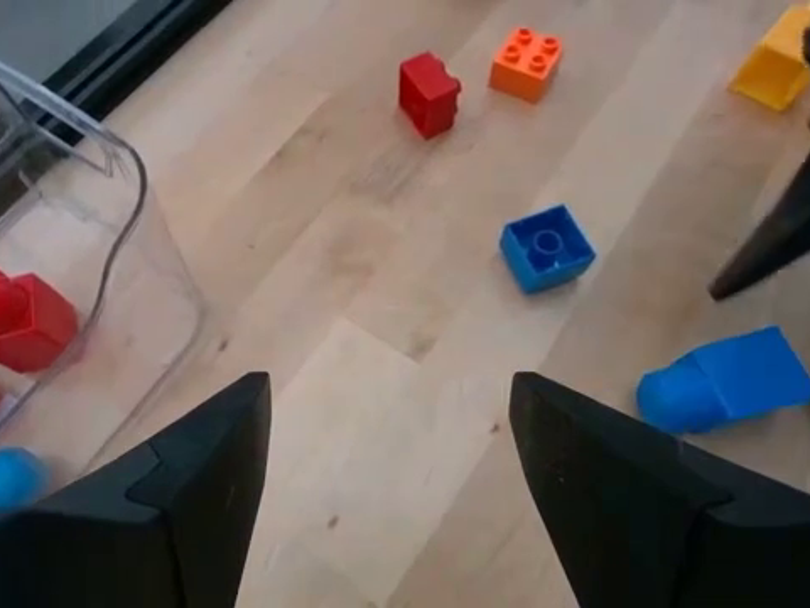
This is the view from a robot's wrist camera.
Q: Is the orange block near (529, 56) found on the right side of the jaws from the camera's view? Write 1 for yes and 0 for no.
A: 1
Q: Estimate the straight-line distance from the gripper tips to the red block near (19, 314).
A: I estimate 20.4 cm.
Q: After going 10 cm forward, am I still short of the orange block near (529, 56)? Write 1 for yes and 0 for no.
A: 1
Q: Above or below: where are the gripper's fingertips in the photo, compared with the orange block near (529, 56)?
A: The gripper's fingertips appear below the orange block near (529, 56) in the photo.
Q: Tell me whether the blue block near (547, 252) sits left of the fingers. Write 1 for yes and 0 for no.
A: 0
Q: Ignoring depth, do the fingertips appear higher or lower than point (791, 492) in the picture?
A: In the picture, the fingertips appear higher than point (791, 492).
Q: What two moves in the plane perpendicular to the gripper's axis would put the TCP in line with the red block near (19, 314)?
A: Move the gripper 15.3 cm left and 3.0 cm down.
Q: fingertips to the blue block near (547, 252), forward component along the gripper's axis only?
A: 15.7 cm more.
